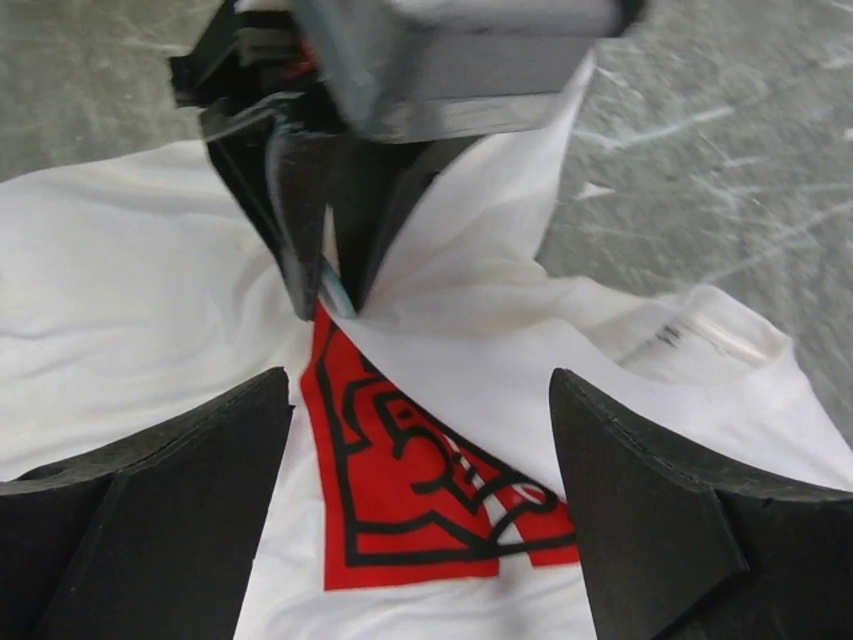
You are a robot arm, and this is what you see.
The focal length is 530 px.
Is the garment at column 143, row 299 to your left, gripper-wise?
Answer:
yes
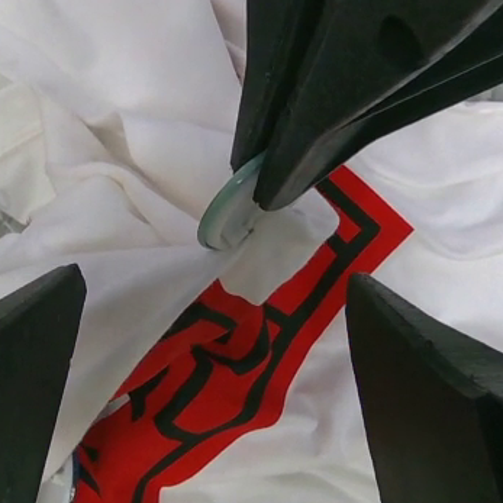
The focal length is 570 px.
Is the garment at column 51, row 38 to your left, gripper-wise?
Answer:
yes
